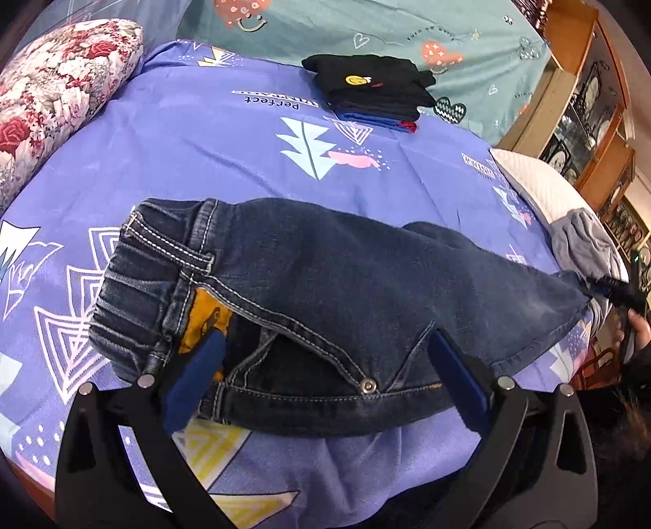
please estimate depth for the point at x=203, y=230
112 millimetres
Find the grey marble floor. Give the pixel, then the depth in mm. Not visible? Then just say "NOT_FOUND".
NOT_FOUND
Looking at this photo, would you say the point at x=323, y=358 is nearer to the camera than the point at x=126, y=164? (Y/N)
Y
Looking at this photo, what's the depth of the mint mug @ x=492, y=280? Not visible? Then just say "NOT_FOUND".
NOT_FOUND
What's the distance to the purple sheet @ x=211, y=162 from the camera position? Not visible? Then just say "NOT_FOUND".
261 millimetres
